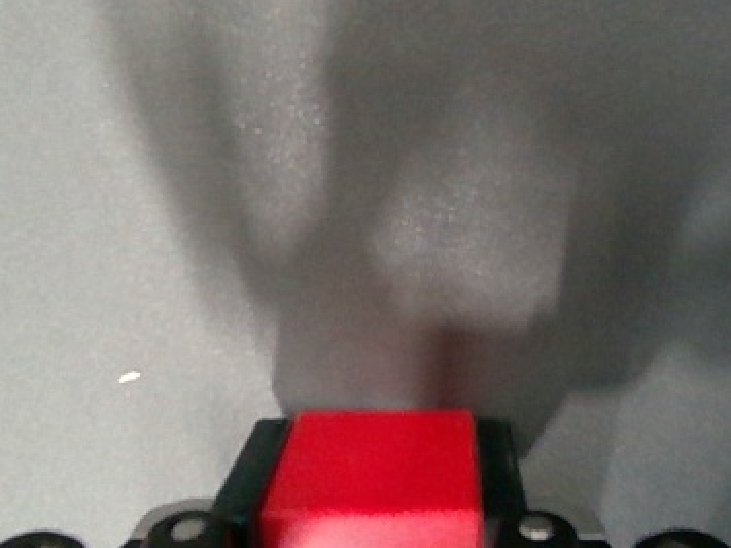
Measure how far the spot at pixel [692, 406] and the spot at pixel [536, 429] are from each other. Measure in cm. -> 3.0 centimeters.
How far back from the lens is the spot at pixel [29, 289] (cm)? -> 15.2 centimeters.
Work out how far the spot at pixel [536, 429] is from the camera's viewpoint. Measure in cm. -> 15.7 centimeters.
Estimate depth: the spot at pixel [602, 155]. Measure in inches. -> 4.7 inches.
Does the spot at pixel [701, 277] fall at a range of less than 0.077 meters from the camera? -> No.
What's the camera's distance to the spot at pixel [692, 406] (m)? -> 0.148 meters.
